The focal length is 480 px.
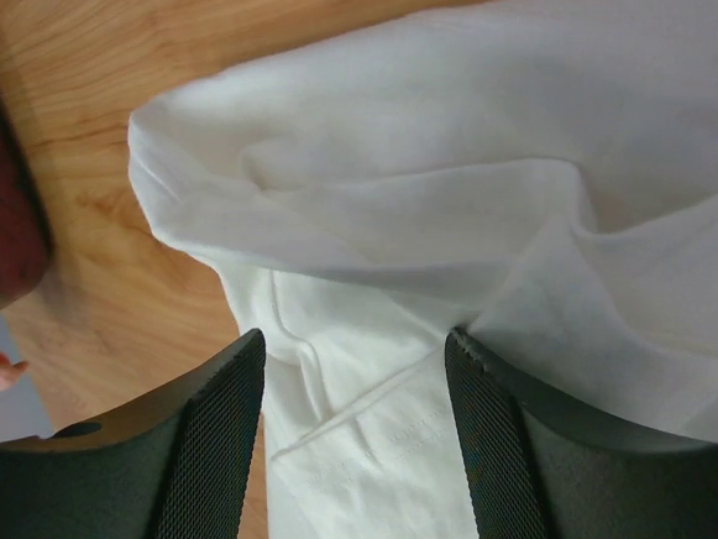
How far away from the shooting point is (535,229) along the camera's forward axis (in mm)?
119

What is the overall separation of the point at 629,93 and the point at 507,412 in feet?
0.235

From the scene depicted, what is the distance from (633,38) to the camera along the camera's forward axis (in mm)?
97

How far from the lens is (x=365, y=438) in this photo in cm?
17.3

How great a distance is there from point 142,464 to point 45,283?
1.348 ft

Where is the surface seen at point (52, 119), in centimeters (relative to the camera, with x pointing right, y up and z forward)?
(-18.0, 8.8, 27.9)

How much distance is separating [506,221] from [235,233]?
0.307 ft

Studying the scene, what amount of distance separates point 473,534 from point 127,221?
0.754 feet

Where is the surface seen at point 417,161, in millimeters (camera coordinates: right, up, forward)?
(16, 30, 133)

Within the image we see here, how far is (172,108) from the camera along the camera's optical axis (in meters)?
0.183

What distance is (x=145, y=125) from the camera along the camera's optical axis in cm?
18.7

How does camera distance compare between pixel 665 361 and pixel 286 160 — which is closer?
pixel 665 361

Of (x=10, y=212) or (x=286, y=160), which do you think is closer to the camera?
(x=286, y=160)

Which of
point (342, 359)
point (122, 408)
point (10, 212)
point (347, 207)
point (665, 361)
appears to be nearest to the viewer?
point (122, 408)

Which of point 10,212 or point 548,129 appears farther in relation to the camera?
point 10,212

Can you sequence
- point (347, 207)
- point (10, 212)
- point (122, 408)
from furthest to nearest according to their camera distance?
point (10, 212)
point (347, 207)
point (122, 408)

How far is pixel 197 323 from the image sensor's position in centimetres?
25.9

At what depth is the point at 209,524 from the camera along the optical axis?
9.3 cm

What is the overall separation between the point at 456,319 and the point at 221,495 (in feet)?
0.253

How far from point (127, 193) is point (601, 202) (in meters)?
0.231

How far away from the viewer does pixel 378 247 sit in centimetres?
14.5

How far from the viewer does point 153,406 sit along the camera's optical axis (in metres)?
0.084

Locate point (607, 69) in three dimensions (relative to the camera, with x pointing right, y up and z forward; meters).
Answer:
(0.053, 0.043, 0.102)
